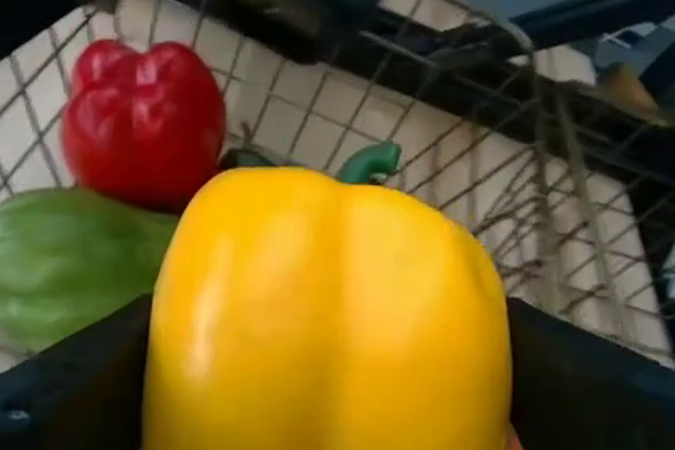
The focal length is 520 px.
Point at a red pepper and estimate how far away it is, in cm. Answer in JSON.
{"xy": [143, 118], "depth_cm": 21.1}
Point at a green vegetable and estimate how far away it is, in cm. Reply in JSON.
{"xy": [59, 262], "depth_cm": 18.6}
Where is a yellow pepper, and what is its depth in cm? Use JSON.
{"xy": [327, 338], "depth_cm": 8.6}
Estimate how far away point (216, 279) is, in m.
0.09
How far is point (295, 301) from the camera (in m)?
0.09
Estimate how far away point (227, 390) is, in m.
0.08
